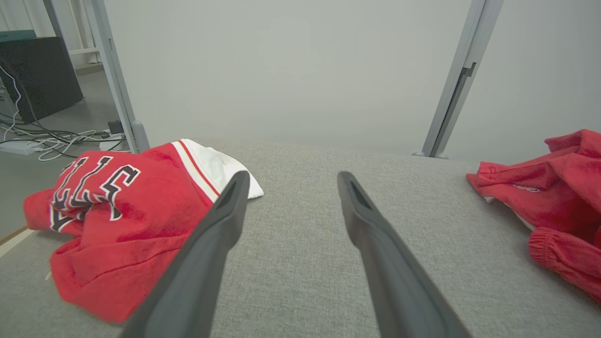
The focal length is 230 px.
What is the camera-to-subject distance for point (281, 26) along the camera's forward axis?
1.948ft

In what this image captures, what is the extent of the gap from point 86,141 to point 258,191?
1355 mm

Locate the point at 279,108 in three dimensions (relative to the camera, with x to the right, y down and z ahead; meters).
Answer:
(-0.064, -0.166, 0.710)

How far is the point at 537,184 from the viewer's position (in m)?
0.25

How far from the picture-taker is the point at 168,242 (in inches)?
7.07

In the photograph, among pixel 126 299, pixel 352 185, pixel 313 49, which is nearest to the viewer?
pixel 352 185

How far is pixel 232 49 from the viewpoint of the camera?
0.64 metres

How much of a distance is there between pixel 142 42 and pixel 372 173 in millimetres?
774

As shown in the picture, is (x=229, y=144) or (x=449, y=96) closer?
(x=229, y=144)

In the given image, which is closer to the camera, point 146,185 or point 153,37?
point 146,185

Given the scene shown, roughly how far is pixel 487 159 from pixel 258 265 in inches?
30.26

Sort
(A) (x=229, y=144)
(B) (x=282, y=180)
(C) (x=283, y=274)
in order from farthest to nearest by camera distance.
(A) (x=229, y=144)
(B) (x=282, y=180)
(C) (x=283, y=274)

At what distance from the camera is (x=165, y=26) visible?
2.101 ft

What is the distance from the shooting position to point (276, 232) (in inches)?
9.27

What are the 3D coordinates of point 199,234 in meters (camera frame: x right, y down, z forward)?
(-0.031, 0.023, 0.072)

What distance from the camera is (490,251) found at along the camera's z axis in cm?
21.8

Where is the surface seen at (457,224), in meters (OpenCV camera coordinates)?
(0.173, 0.068, 0.250)

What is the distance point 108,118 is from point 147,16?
3.651 ft

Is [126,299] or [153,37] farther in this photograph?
[153,37]

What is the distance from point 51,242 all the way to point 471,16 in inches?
32.80

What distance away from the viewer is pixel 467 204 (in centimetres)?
27.9

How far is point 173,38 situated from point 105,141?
2.665 feet

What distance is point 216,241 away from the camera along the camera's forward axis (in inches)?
2.79
